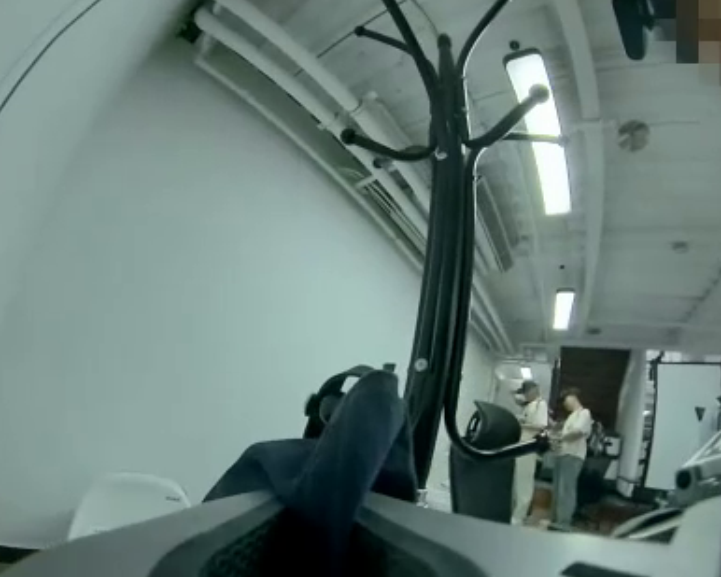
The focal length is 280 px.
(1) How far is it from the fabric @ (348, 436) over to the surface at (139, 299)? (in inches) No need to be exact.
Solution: Estimated: 48 inches.
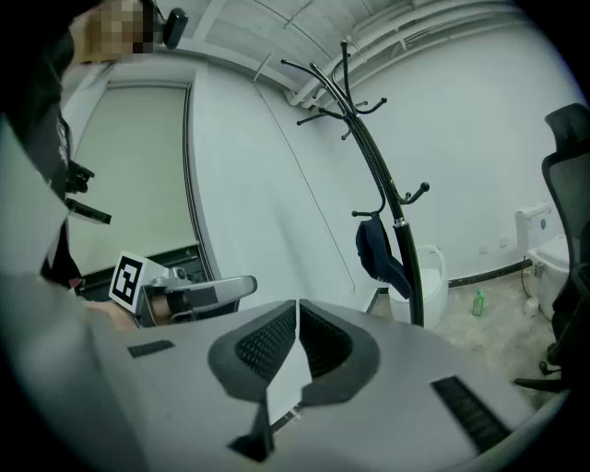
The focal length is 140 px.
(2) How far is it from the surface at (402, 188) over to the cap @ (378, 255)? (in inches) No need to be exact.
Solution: Estimated: 48 inches.
